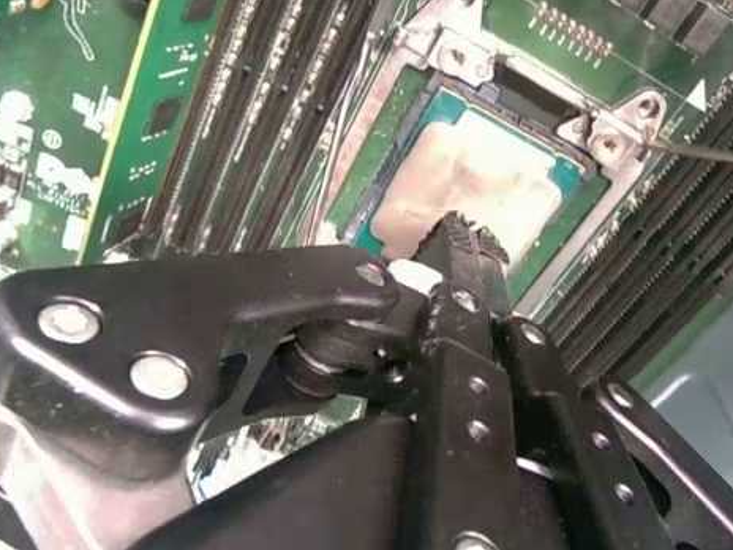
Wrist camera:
What's the spatial distance between the spot at (357, 372) and the cpu located at (490, 180)? Use cm.

7.8 cm

What's the spatial distance between the spot at (270, 476) and the spot at (92, 210)? Use cm.

10.9 cm

What's the spatial distance between the spot at (79, 427) and the spot at (60, 362)? Use cm.

0.7 cm

What's the spatial distance between the spot at (131, 326) and the spot at (468, 267)? Use cm.

7.9 cm

